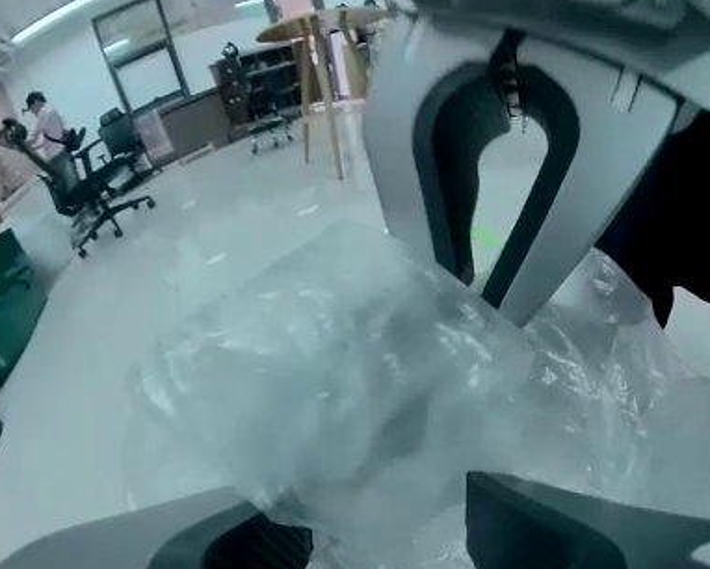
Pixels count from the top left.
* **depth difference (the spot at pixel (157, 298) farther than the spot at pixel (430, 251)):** 769 mm.
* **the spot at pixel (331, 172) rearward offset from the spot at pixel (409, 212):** 1344 mm.
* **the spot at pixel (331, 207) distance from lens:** 1097 mm.
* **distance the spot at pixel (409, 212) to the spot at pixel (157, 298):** 1045 mm.
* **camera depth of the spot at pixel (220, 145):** 3514 mm.
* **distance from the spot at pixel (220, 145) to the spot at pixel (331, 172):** 2918 mm.
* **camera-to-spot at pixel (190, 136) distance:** 3249 mm.
